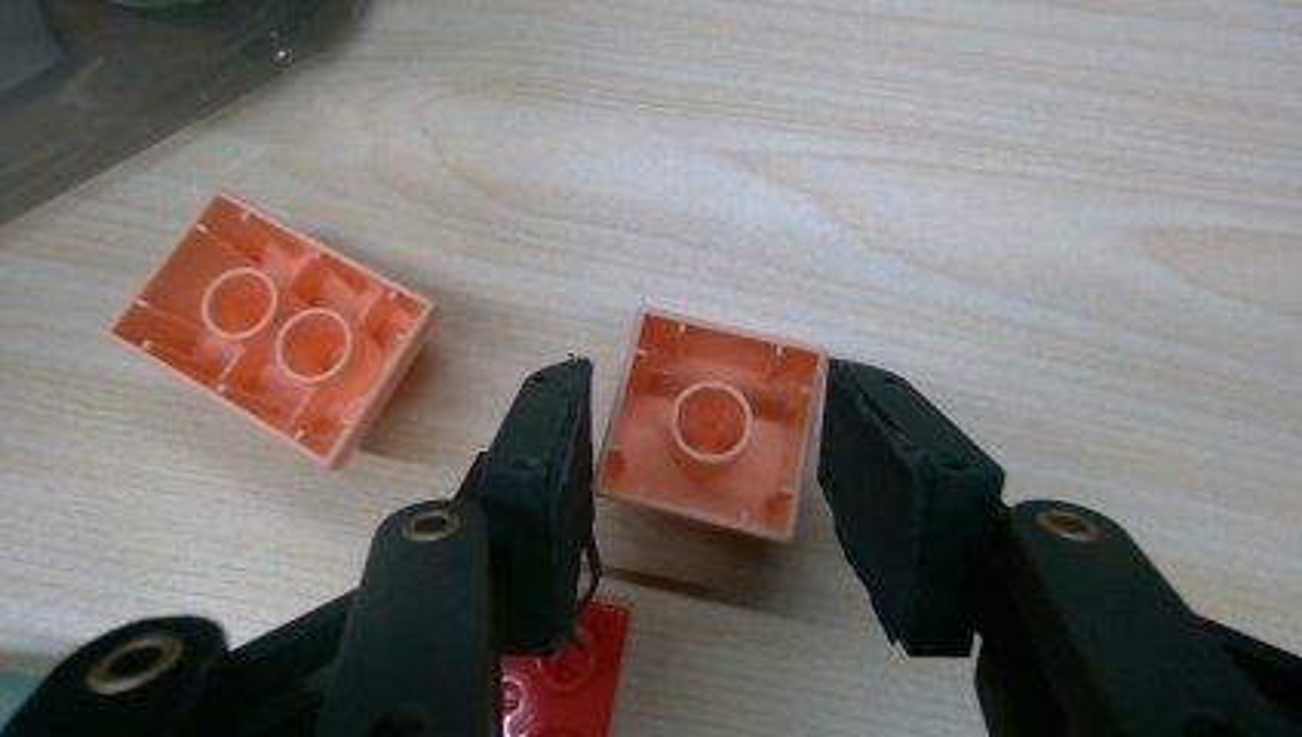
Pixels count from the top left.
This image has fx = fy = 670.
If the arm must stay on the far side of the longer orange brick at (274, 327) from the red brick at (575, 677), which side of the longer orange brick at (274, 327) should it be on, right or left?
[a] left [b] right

[a] left

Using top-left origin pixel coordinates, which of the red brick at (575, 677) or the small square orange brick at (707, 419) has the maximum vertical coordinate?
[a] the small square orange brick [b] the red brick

[b] the red brick

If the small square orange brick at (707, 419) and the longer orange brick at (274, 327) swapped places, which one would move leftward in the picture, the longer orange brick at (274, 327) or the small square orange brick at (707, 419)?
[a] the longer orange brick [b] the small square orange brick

[b] the small square orange brick

